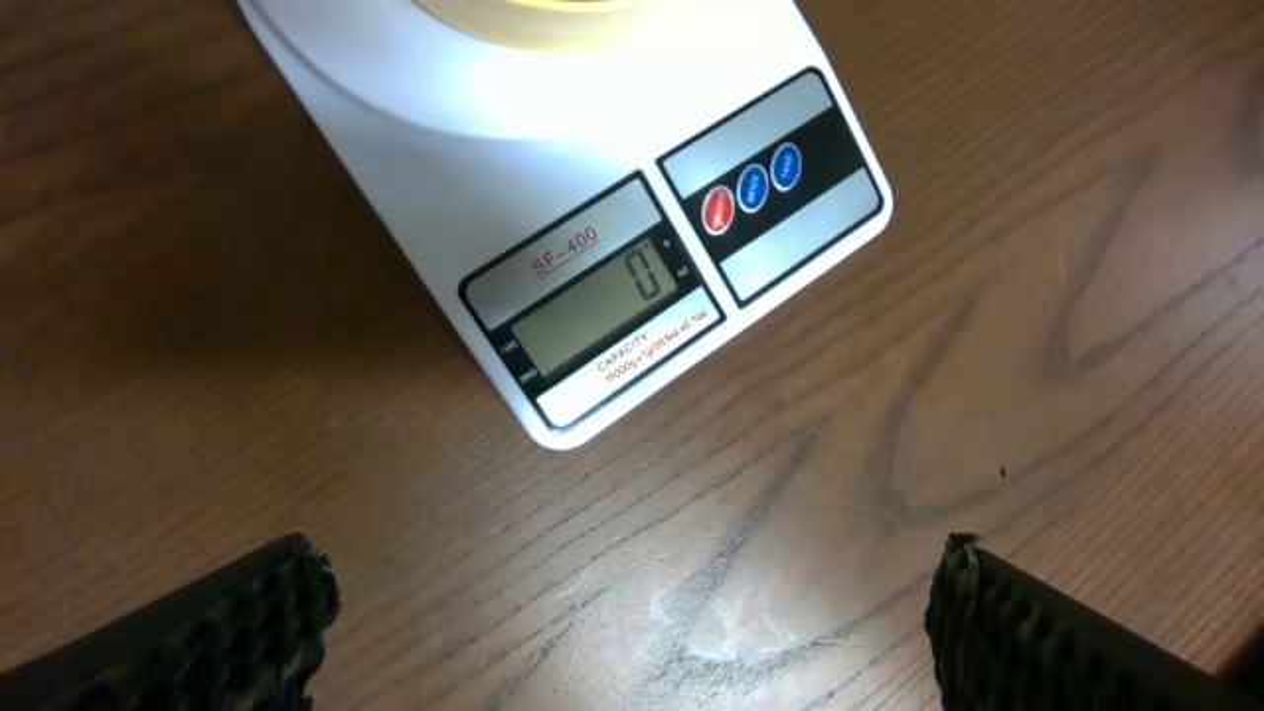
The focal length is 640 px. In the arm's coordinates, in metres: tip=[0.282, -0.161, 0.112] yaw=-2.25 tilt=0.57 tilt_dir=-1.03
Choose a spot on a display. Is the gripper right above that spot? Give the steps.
Display: pixel (629, 283)
Going straight down, the gripper lands at: (554, 484)
Gap right in the picture ≈ 0.020 m
Gap up in the picture ≈ 0.065 m
Picture right, in the arm's axes = (cos(yaw), sin(yaw)) = (cos(-2.25), sin(-2.25)) = (-0.628, -0.778)
Picture up, in the arm's axes = (-sin(yaw), cos(yaw)) = (0.778, -0.628)
Move = gap right · picture right + gap up · picture up = 0.020 · (-0.628, -0.778) + 0.065 · (0.778, -0.628) = (0.038, -0.056) m
New position = tip + move = (0.282, -0.161) + (0.038, -0.056) = (0.320, -0.217) m
Length of the move = √(0.038² + (-0.056)²) = 0.068 m
Lined up (within 0.02 m)? 0.068 ≥ 0.02, so no
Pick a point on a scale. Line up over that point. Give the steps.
Scale: pixel (625, 184)
Going straight down, the gripper lands at: (554, 484)
Gap right in the picture ≈ 0.017 m
Gap up in the picture ≈ 0.095 m
Picture right, in the arm's axes = (cos(yaw), sin(yaw)) = (cos(-2.25), sin(-2.25)) = (-0.628, -0.778)
Picture up, in the arm's axes = (-sin(yaw), cos(yaw)) = (0.778, -0.628)
Move = gap right · picture right + gap up · picture up = 0.017 · (-0.628, -0.778) + 0.095 · (0.778, -0.628) = (0.063, -0.073) m
New position = tip + move = (0.282, -0.161) + (0.063, -0.073) = (0.345, -0.234) m
Length of the move = √(0.063² + (-0.073)²) = 0.096 m
Lined up already (within 0.02 m)? 0.096 ≥ 0.02, so no
